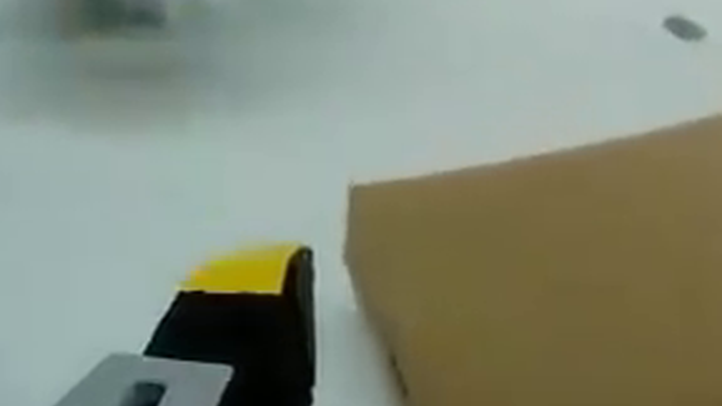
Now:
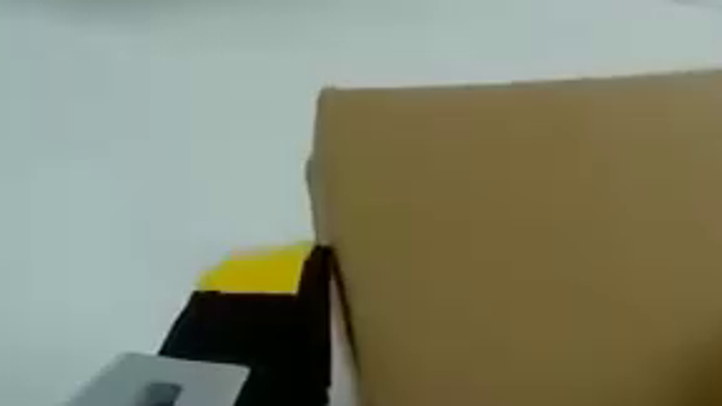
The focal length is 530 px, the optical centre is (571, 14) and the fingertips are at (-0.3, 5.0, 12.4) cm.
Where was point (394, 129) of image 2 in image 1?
[413, 214]
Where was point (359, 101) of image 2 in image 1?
[386, 193]
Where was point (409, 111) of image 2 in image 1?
[424, 199]
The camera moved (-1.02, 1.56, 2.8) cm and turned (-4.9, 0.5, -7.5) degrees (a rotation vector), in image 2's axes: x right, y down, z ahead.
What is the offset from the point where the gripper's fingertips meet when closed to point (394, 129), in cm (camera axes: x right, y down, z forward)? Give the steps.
Same point in image 1: (413, 214)
Lens distortion: too large to triangulate
Depth ≈ 13.5 cm
Right of the camera ≈ -4.8 cm
Down from the camera ≈ 3.1 cm
Offset = (right, down, depth) − fingertips = (-4.8, 3.1, 13.5) − (-0.3, 5.0, 12.4) = (-4.5, -1.9, 1.1) cm
Between the fingers? no
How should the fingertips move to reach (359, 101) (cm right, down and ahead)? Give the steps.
Same point in image 1: (386, 193)
Lens distortion: too large to triangulate
Depth ≈ 13.9 cm
Right of the camera ≈ -6.0 cm
Down from the camera ≈ 2.4 cm
Offset = (right, down, depth) − fingertips = (-6.0, 2.4, 13.9) − (-0.3, 5.0, 12.4) = (-5.7, -2.6, 1.5) cm
Between the fingers? no
